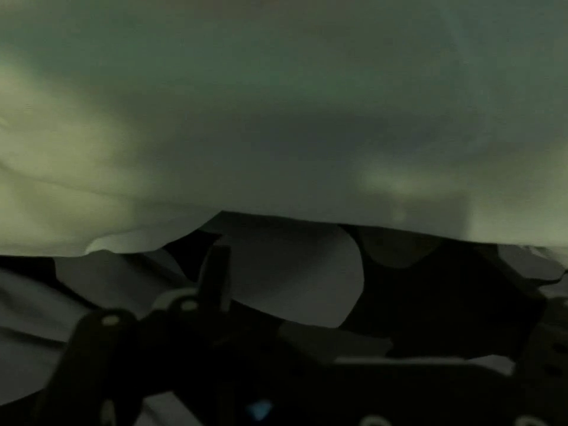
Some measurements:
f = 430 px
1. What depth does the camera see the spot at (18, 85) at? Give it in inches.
6.3
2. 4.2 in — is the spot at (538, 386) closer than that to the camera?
Yes
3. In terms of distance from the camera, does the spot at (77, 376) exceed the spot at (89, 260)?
No
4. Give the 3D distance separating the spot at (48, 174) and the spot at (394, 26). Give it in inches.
6.2
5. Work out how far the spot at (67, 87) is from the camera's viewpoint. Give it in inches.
6.4
